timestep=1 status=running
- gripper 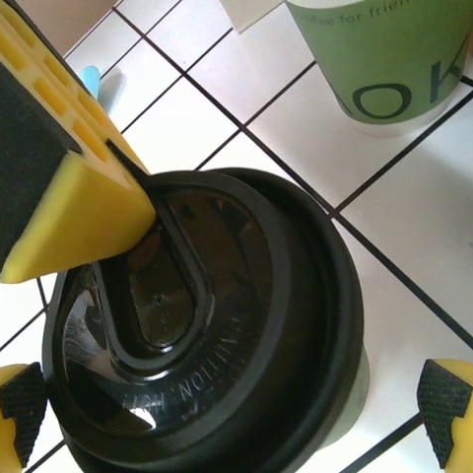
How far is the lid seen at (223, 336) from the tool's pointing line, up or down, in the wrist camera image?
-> up by 0.7 inches
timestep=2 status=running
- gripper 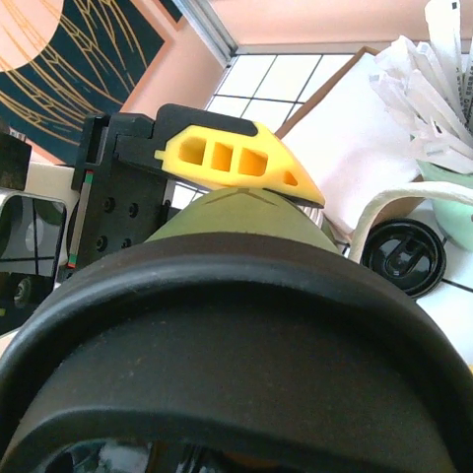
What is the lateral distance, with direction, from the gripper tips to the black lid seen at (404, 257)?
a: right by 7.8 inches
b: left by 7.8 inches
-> a
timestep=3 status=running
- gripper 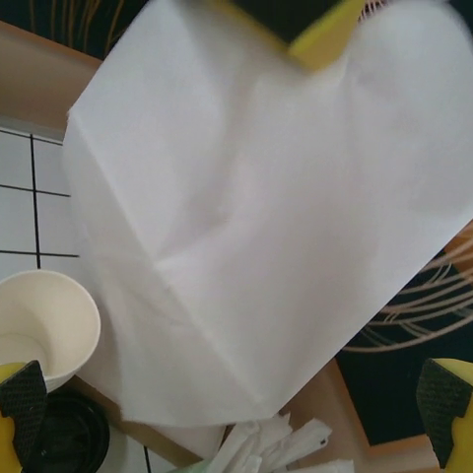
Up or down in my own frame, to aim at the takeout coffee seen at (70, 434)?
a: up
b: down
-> b
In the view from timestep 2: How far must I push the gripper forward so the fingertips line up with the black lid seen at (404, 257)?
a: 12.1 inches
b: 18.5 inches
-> a
